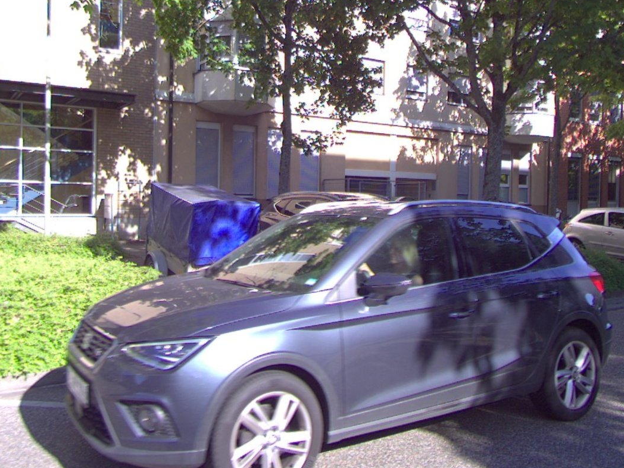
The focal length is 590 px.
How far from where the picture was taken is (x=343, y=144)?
2259 centimetres

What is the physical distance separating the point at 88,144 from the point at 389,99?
12.1 m

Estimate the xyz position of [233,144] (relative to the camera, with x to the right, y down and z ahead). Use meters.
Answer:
(-2.72, -2.95, 19.76)

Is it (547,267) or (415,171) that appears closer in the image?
(547,267)

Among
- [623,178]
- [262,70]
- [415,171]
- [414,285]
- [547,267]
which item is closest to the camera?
[414,285]

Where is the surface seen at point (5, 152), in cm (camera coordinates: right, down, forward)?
(-995, -252, 1810)

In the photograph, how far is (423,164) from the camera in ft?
82.3

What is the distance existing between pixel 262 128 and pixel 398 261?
17043 millimetres

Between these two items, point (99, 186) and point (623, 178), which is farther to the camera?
point (623, 178)

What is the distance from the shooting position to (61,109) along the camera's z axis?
19.0 meters

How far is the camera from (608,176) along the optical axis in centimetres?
3352

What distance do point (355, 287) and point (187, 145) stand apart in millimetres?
16075

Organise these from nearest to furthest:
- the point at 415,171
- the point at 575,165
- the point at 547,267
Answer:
the point at 547,267 → the point at 415,171 → the point at 575,165

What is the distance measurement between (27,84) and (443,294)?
14138 mm

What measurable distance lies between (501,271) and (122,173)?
15331mm

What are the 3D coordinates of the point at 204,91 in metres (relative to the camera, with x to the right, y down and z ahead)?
(-3.38, -4.31, 18.00)

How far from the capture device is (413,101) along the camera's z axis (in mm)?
24355

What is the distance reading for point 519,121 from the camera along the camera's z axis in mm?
26499

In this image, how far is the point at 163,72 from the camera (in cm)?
1804

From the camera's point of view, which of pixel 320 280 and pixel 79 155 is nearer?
pixel 320 280

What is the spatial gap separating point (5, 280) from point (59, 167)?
1225 centimetres

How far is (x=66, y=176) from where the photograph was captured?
657 inches

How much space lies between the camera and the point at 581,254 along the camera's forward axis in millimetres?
4737
